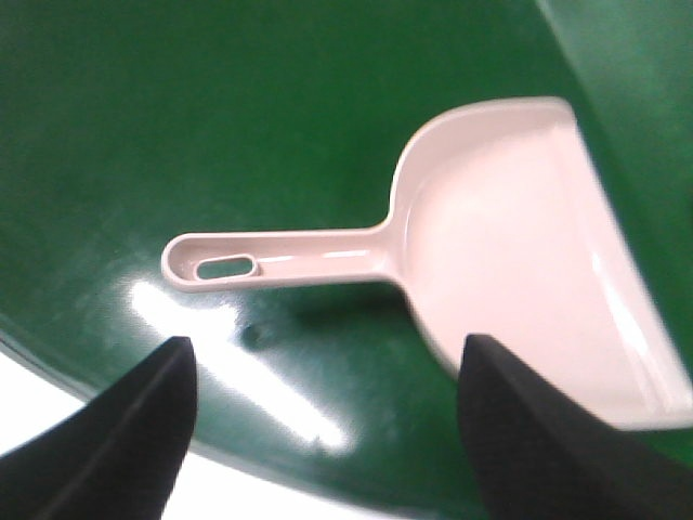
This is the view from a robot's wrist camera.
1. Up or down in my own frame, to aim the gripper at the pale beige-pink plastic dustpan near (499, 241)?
Down
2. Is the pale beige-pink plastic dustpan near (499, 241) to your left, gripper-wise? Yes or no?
No
